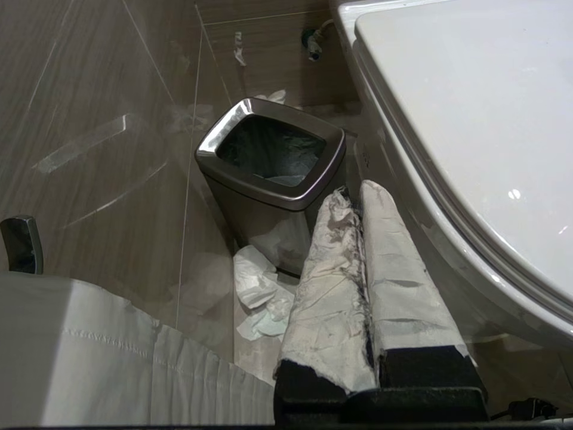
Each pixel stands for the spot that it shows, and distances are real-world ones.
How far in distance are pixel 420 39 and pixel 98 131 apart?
0.416 meters

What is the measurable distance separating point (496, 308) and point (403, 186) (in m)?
0.176

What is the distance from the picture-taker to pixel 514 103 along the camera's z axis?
1.436 ft

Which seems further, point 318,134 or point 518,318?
point 318,134

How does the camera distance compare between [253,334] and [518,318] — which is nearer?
[518,318]

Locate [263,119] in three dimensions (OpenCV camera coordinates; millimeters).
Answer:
(-42, -178, 746)

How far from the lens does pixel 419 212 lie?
0.446m

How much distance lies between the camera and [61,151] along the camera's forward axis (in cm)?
38.5

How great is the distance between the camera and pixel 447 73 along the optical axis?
0.476 m

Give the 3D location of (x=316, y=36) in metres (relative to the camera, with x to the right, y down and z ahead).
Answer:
(0.074, -0.435, 0.959)

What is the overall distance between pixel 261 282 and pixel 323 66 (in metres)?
0.602

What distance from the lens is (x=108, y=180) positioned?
0.451 m

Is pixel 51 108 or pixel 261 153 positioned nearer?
pixel 51 108

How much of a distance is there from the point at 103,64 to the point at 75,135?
0.118 metres

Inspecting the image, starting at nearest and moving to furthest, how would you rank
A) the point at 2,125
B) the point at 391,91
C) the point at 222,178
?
the point at 2,125 → the point at 391,91 → the point at 222,178

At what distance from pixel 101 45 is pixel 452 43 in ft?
1.427

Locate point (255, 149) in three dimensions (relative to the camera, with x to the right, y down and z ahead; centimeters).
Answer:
(-6.1, -13.1, 80.0)

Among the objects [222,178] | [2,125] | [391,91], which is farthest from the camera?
[222,178]

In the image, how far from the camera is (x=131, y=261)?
1.530ft

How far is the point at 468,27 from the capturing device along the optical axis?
0.513 m

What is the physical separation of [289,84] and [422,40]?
2.116 feet

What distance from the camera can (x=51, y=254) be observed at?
35.1 cm

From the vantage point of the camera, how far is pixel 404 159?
47.0 cm
